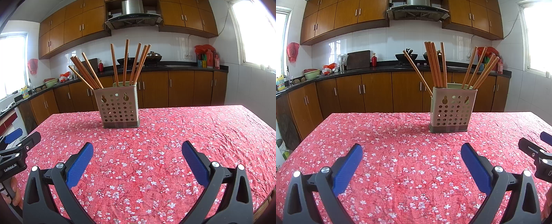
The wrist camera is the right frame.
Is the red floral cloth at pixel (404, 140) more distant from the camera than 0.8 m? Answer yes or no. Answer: No
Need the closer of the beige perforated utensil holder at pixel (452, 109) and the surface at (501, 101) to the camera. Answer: beige perforated utensil holder at pixel (452, 109)
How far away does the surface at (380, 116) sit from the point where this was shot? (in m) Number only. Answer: 0.463
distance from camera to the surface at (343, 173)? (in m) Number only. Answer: 0.067
